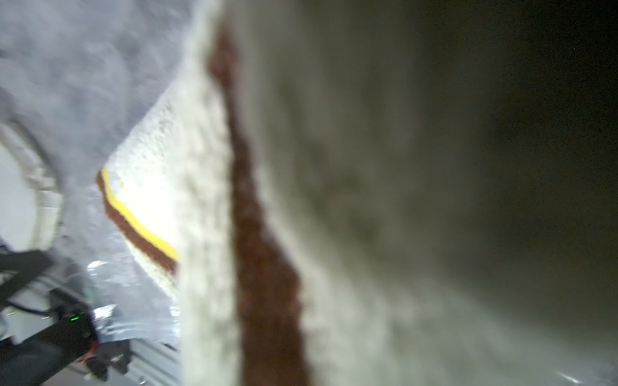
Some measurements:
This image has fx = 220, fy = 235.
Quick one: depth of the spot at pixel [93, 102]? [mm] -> 248 millimetres.
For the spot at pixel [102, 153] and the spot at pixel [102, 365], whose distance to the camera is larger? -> The spot at pixel [102, 365].
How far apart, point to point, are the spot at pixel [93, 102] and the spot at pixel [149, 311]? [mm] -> 244 millimetres.
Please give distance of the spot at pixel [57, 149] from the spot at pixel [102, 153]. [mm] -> 89 millimetres.
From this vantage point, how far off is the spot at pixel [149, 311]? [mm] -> 276 millimetres.
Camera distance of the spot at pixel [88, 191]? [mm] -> 274 millimetres.
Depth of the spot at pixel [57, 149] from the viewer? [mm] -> 282 millimetres.
